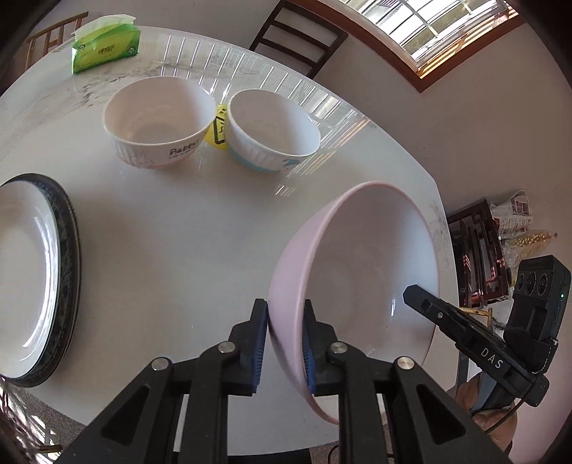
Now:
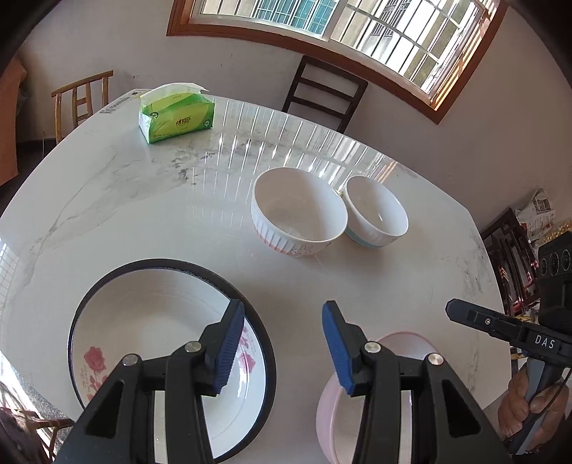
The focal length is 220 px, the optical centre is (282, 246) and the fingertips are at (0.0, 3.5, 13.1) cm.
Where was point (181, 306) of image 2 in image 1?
[27, 217]
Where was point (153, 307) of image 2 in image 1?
[12, 220]
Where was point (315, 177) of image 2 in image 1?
[195, 84]
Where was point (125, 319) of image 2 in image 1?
out of view
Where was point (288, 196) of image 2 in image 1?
[164, 108]
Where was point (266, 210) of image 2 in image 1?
[129, 122]
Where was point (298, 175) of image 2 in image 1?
[175, 84]
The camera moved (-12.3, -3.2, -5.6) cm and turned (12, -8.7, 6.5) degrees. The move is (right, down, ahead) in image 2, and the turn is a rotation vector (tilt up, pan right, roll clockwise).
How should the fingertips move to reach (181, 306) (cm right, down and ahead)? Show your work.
Same point in image 1: (27, 217)
Lens distortion: too large to triangulate
Estimated depth ≈ 17.9 cm
Right of the camera ≈ -9.2 cm
Down from the camera ≈ 5.5 cm
Offset = (right, down, depth) - fingertips = (-9.2, 5.5, 17.9) - (0.0, 3.5, 13.1) = (-9.2, 2.0, 4.8) cm
Between the fingers? no
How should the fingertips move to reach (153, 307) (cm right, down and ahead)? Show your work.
Same point in image 1: (12, 220)
Lens distortion: too large to triangulate
Estimated depth ≈ 17.2 cm
Right of the camera ≈ -11.9 cm
Down from the camera ≈ 5.6 cm
Offset = (right, down, depth) - fingertips = (-11.9, 5.6, 17.2) - (0.0, 3.5, 13.1) = (-11.9, 2.1, 4.1) cm
Between the fingers? no
